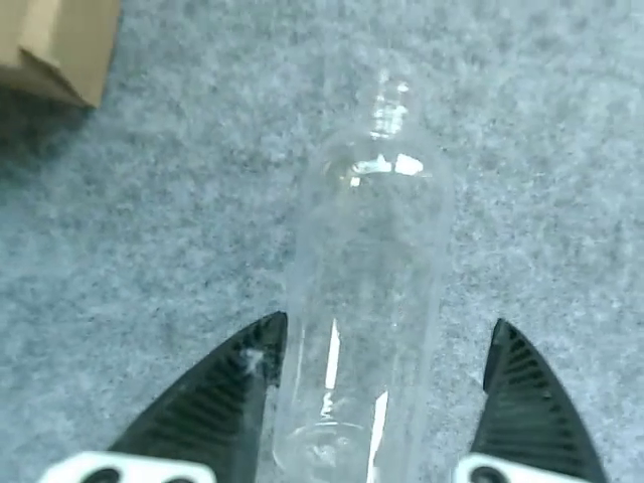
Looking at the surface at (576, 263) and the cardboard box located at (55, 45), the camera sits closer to the cardboard box located at (55, 45).
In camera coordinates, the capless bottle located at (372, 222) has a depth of 15 cm.
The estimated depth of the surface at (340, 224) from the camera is 15 cm.
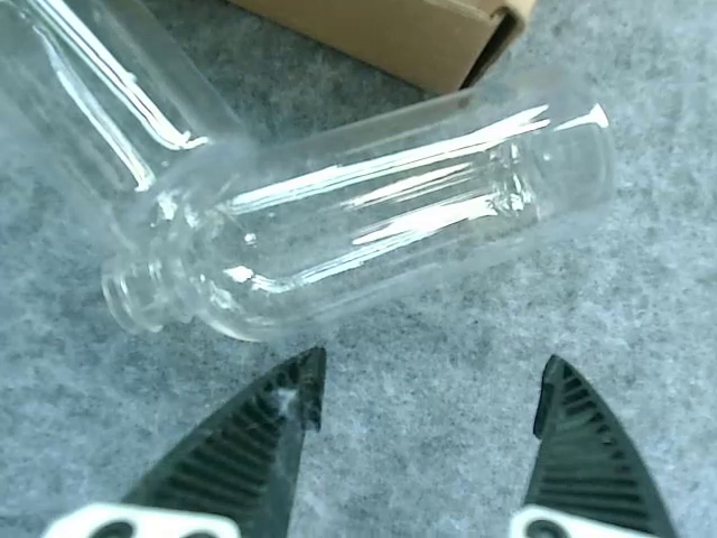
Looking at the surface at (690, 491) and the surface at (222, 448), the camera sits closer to the surface at (222, 448).
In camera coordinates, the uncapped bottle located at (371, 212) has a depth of 13 cm.
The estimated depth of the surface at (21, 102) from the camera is 13 cm.
